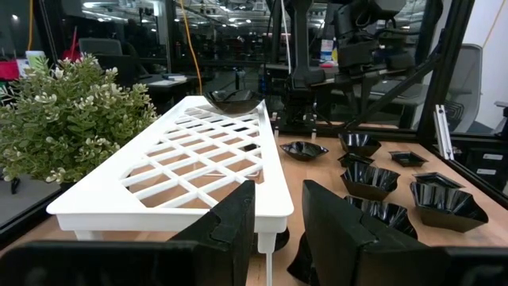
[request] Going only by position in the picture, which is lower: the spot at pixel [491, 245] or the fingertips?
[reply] The spot at pixel [491, 245].
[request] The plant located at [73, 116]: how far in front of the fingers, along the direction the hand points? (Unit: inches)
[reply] ~6.4 in.
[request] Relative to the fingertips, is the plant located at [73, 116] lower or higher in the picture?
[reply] Higher.
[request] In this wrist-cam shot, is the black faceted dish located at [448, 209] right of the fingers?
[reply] Yes.
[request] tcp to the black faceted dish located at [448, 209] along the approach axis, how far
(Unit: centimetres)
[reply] ~23.0 cm.
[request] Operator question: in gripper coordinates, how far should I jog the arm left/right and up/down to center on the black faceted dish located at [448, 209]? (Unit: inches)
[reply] Right by 10.9 in, down by 6.5 in.
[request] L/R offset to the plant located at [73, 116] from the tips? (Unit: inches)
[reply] Left by 7.9 in.
